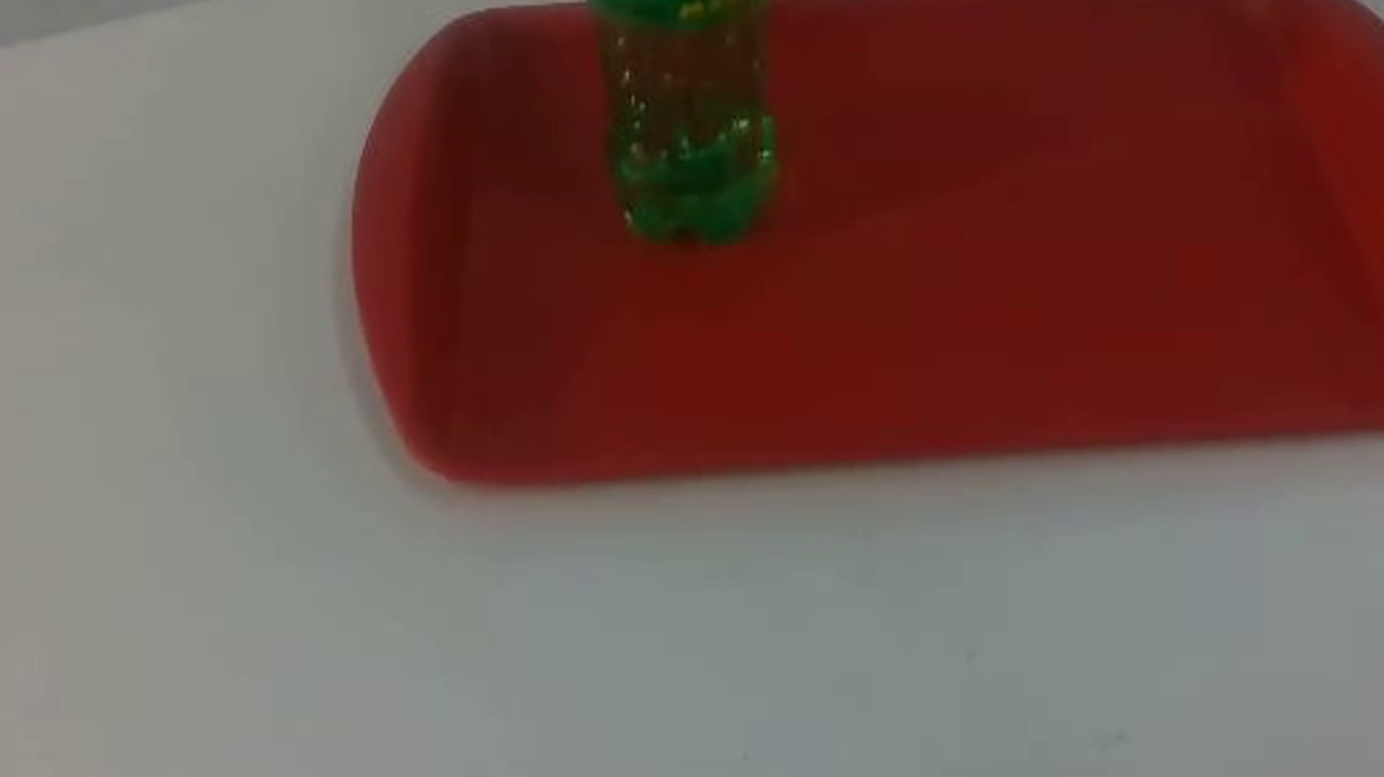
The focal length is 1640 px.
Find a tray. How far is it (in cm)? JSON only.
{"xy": [1135, 262], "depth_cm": 57.2}
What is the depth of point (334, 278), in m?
0.592
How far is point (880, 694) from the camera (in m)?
0.468
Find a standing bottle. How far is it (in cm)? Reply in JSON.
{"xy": [683, 47], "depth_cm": 52.9}
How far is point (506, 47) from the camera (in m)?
0.664
